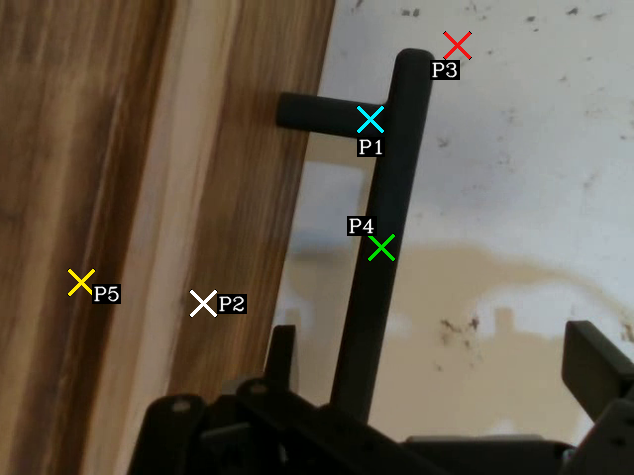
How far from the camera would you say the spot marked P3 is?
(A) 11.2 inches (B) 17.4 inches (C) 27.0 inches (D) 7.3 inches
A
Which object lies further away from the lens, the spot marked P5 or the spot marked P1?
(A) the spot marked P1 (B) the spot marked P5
A
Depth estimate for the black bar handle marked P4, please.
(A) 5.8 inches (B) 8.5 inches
B
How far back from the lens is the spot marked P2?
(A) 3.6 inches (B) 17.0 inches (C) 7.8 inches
C
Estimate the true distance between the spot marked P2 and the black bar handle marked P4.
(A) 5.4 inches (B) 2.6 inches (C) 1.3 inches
B
